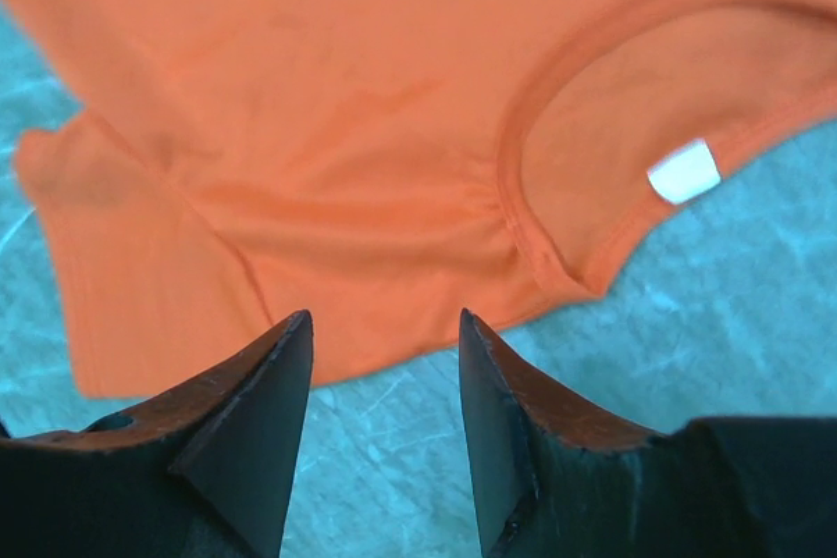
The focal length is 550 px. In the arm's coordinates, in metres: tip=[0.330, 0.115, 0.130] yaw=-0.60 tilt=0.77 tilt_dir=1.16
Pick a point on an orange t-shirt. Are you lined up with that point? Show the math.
Orange t-shirt: pixel (381, 128)
Going straight down, the gripper lands at: (437, 266)
Gap right in the image ≈ -0.027 m
Gap up in the image ≈ 0.065 m
Image right, in the arm's axes = (cos(yaw), sin(yaw)) = (cos(-0.60), sin(-0.60)) = (0.825, -0.565)
Image up, in the arm's axes = (-sin(yaw), cos(yaw)) = (0.565, 0.825)
Move = gap right · image right + gap up · image up = -0.027 · (0.825, -0.565) + 0.065 · (0.565, 0.825) = (0.014, 0.069) m
New position = tip + move = (0.330, 0.115) + (0.014, 0.069) = (0.344, 0.184) m
Distance to move = √(0.014² + 0.069²) = 0.070 m
Lined up (within 0.02 m)? 0.070 ≥ 0.02, so no
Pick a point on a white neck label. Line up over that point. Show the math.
White neck label: pixel (687, 173)
Going straight down, the gripper lands at: (437, 266)
Gap right in the image ≈ 0.108 m
Gap up in the image ≈ 0.044 m
Image right, in the arm's axes = (cos(yaw), sin(yaw)) = (cos(-0.60), sin(-0.60)) = (0.825, -0.565)
Image up, in the arm's axes = (-sin(yaw), cos(yaw)) = (0.565, 0.825)
Move = gap right · image right + gap up · image up = 0.108 · (0.825, -0.565) + 0.044 · (0.565, 0.825) = (0.114, -0.025) m
New position = tip + move = (0.330, 0.115) + (0.114, -0.025) = (0.444, 0.090) m
Distance to move = √(0.114² + (-0.025)²) = 0.117 m
Lined up before the move (within 0.02 m)? 0.117 ≥ 0.02, so no
